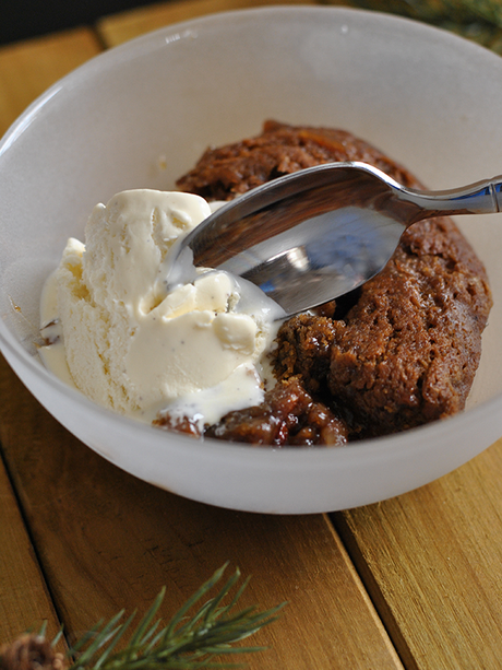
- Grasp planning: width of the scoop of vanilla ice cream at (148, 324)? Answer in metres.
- About 0.057 m.
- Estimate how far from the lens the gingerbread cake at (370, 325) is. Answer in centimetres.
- Roughly 25.2 cm.
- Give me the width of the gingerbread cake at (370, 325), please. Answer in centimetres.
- About 8.8 cm, judging by the image.
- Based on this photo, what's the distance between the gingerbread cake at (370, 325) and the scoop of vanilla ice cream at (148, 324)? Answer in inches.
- I'd say 2.2 in.
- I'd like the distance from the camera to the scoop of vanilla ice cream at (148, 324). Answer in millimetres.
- I'd say 241 mm.
